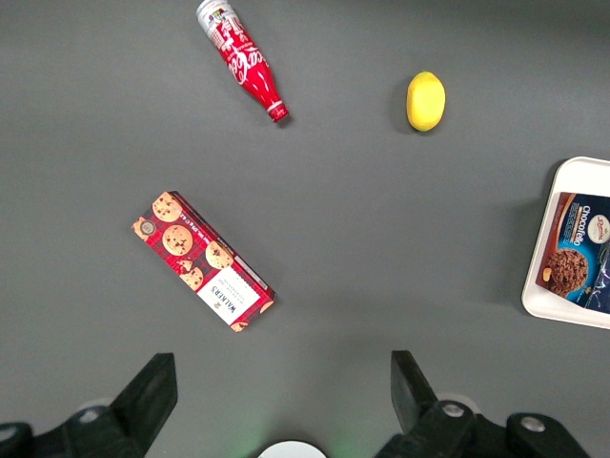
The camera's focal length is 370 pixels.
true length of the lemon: 8.2 cm
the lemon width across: 5.3 cm
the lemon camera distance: 50.3 cm
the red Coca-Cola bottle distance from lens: 48.8 cm
